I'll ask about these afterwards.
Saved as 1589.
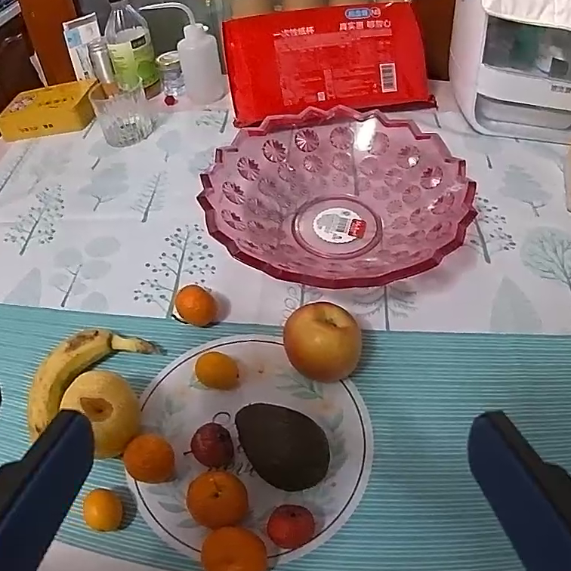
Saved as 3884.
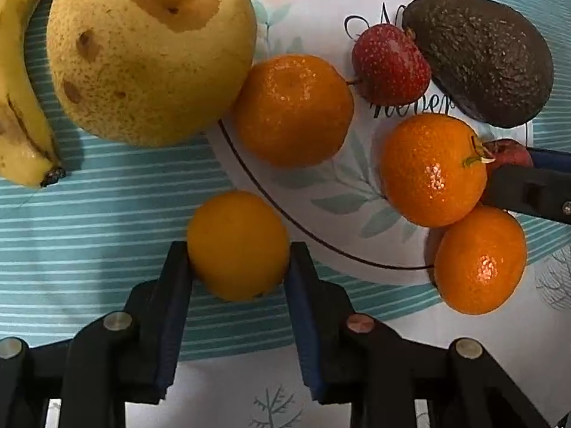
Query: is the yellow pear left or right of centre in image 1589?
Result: left
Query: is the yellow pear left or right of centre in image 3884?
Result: left
